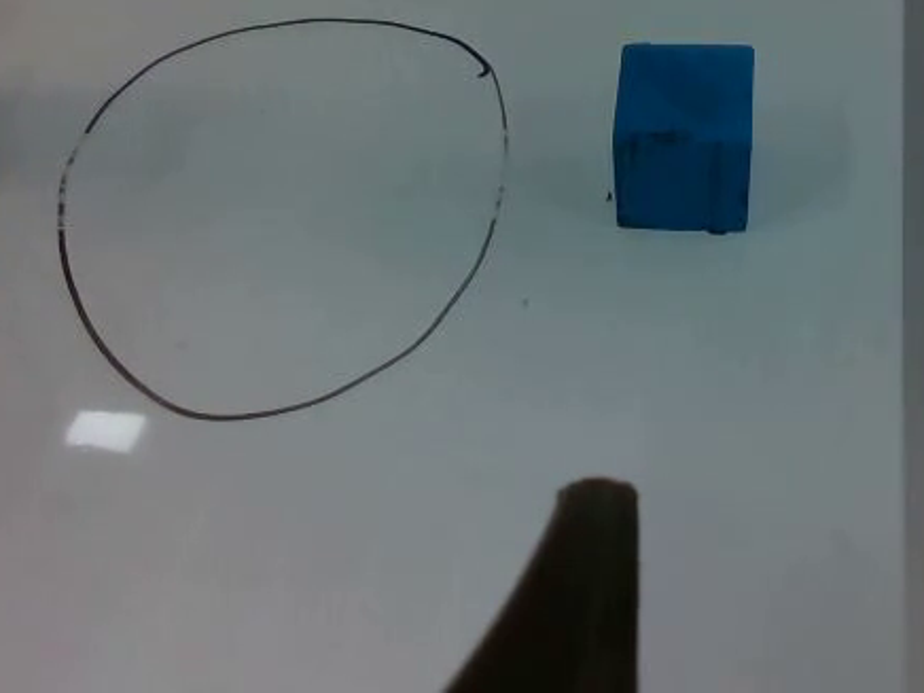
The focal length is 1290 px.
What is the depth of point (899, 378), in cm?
42.7
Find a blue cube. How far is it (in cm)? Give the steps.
Position in the image: (681, 136)
Edges: (680, 229), (684, 44)
Apparent size = √((684 - 680)² + (229 - 44)²) = 185 px
Real size ≈ 6.7 cm
Depth = focal length × real size / apparent size = 1290 × 6.7 / 185 = 46.7 cm
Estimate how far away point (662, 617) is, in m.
0.38
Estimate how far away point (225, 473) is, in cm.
42.2
